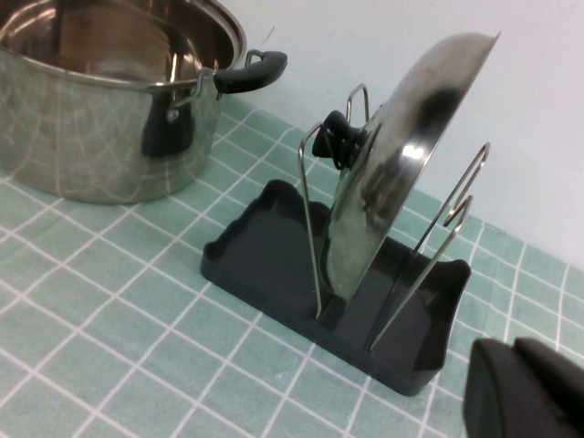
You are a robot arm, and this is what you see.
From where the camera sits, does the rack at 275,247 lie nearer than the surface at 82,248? No
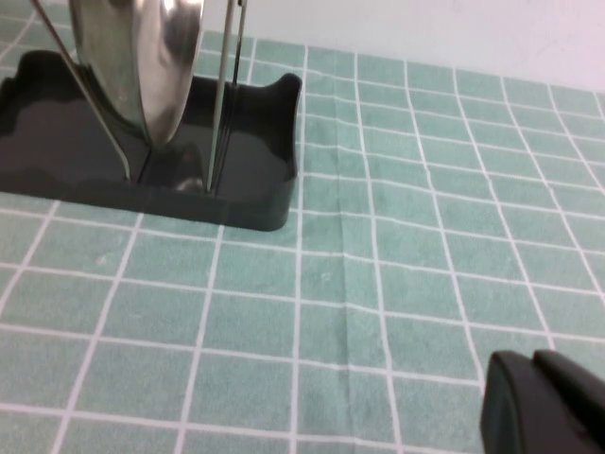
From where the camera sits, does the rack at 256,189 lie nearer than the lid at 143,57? No
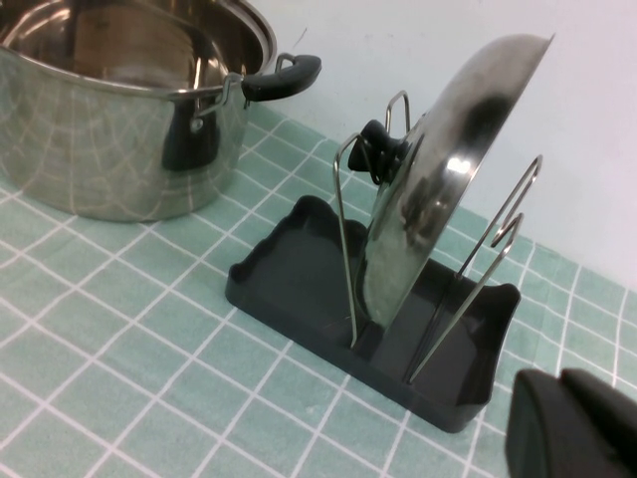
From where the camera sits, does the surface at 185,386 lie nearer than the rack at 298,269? Yes
